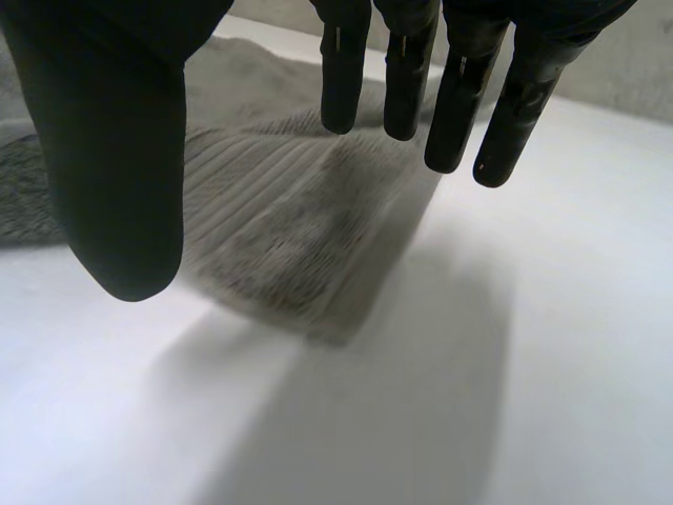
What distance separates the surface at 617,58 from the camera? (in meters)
The surface at 617,58 lies at roughly 0.530 metres from the camera.
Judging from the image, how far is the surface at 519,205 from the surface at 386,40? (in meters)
The straight-line distance between the surface at 519,205 and the surface at 386,40 is 0.399 metres.
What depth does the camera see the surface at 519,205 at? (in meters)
The z-distance from the camera to the surface at 519,205 is 0.372 metres.
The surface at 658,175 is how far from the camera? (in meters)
The depth of the surface at 658,175 is 0.434 metres.
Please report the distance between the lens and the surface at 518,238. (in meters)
The distance between the lens and the surface at 518,238 is 0.340 metres.
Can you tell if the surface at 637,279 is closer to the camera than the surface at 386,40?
yes
